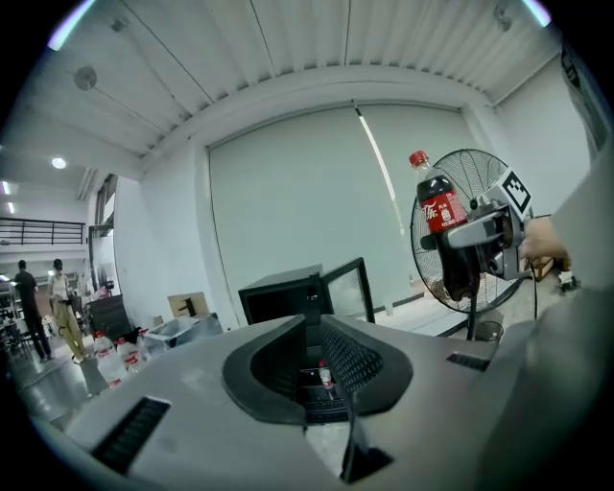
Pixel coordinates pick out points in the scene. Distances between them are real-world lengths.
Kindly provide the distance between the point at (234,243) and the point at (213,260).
Approx. 0.26 m
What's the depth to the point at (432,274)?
Approx. 0.50 m
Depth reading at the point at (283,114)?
Approx. 1.23 m
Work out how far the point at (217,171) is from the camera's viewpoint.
Approx. 1.33 m
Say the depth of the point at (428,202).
Approx. 0.18 m
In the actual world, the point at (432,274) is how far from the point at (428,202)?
Approx. 0.51 m
